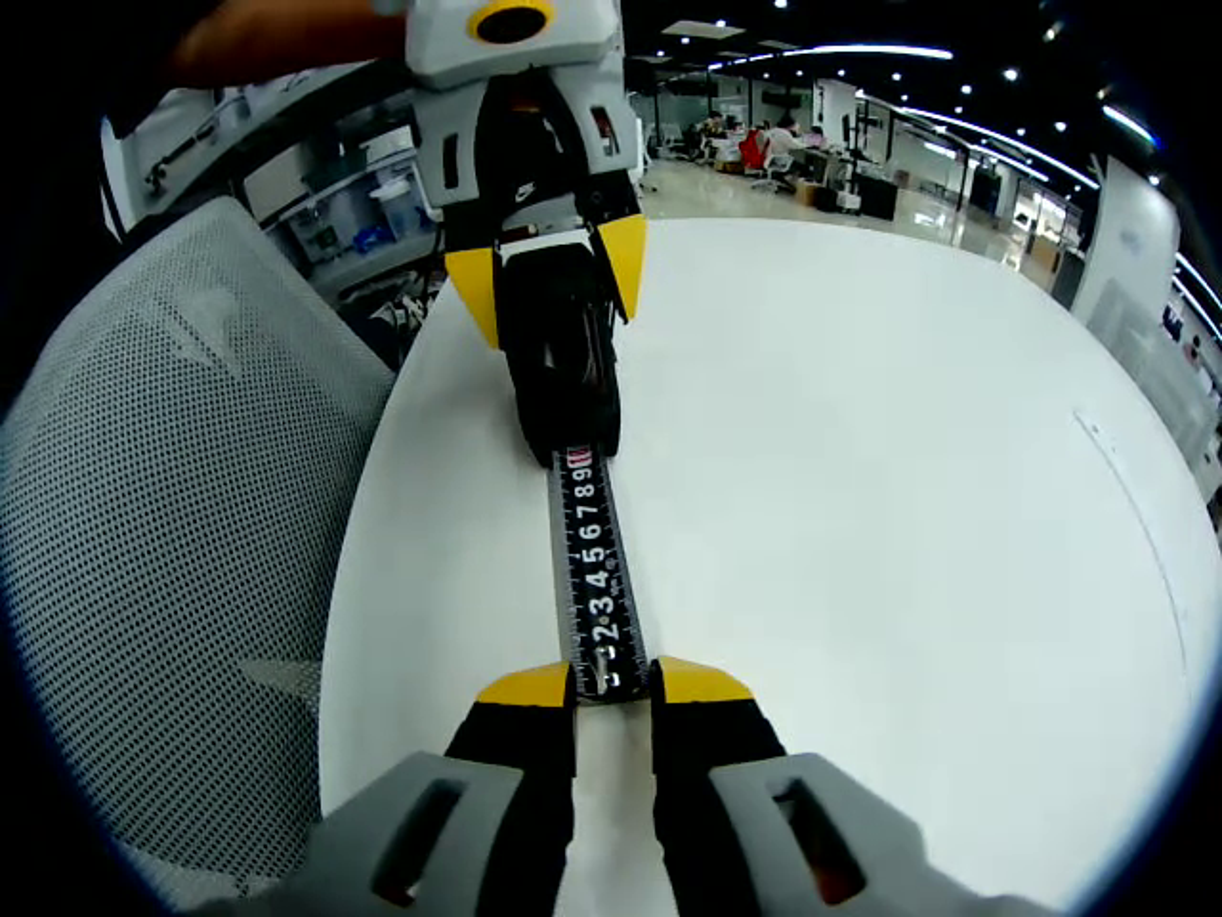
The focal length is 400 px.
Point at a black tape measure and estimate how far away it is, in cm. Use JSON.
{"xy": [608, 658], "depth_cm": 11.4}
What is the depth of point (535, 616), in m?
0.140
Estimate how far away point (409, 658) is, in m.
0.129
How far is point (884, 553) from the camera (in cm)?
14.1
